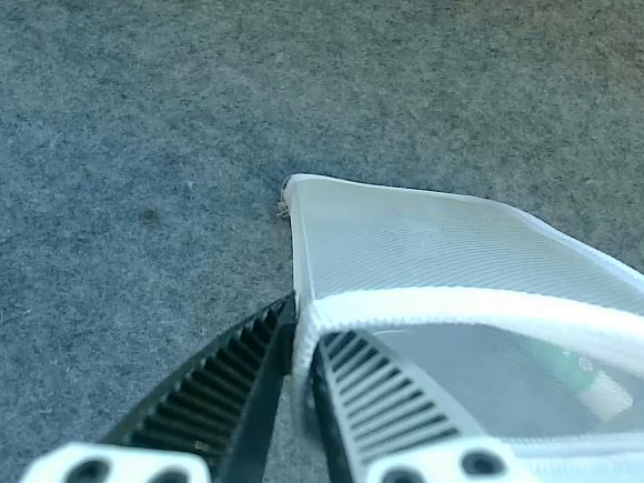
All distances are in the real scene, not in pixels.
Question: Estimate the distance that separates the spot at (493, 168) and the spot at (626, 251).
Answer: 96 millimeters

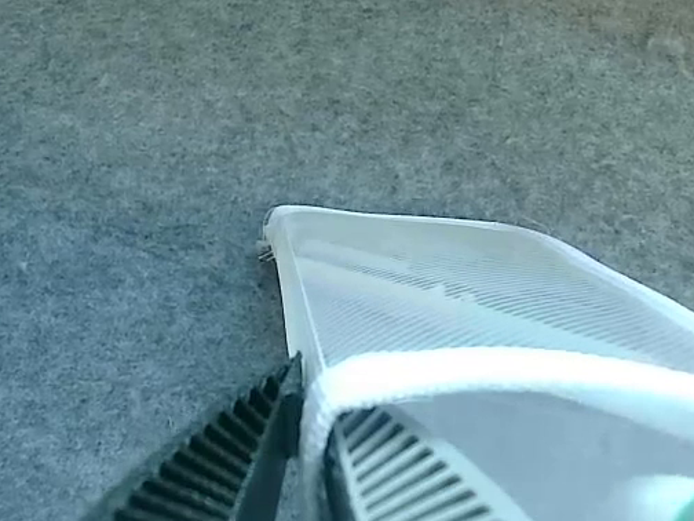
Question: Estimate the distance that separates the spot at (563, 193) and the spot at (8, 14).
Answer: 320 millimeters

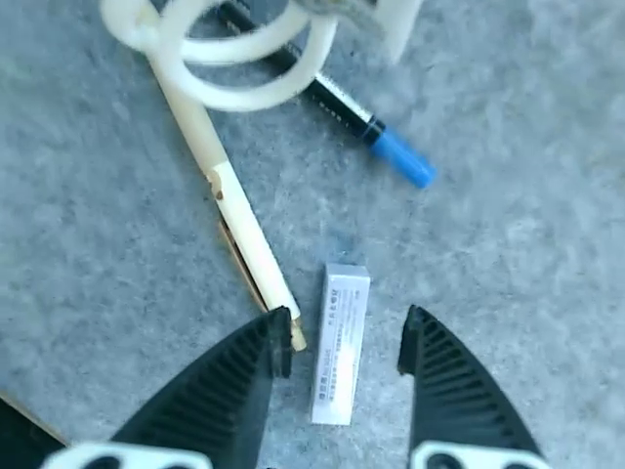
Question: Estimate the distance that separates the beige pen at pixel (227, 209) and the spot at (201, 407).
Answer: 87 millimeters

